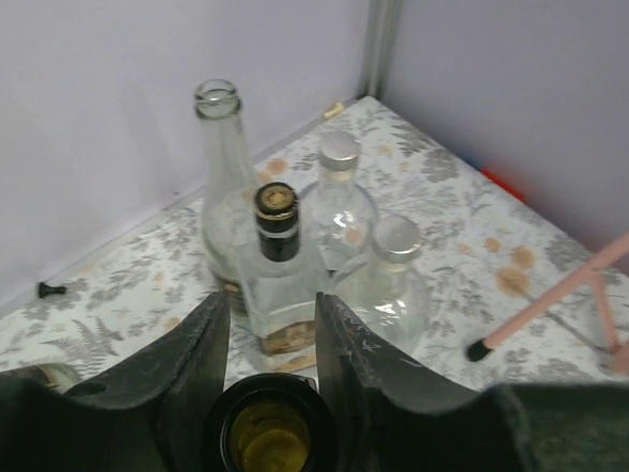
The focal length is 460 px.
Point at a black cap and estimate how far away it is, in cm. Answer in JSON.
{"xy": [274, 195], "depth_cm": 28.2}
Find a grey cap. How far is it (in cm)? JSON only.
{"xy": [341, 147], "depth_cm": 36.5}
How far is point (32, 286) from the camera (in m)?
0.578
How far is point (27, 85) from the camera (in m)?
0.422
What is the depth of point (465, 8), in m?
0.566
